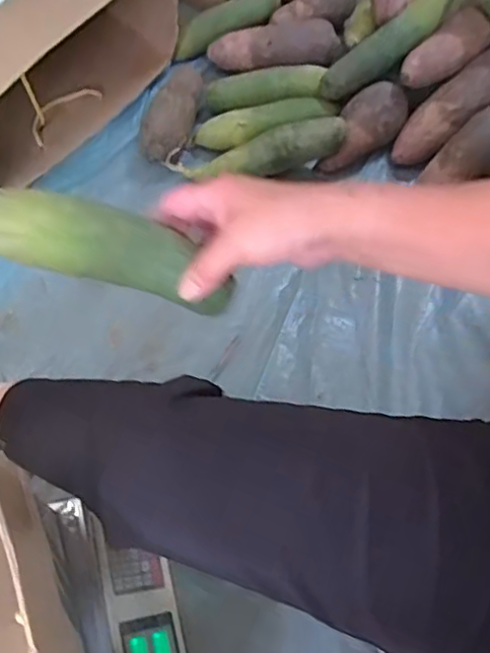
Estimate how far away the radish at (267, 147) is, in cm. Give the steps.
Edges: (188, 174), (346, 133)
True span ≈ 21.9 cm
Span in pixels = sqrt((346 - 188)^2 + (174 - 133)^2) = 163 px
Focal length ≈ 600 px
Depth = focal length * true span / span in pixels = 600 * 21.9 / 163 = 80.6 cm
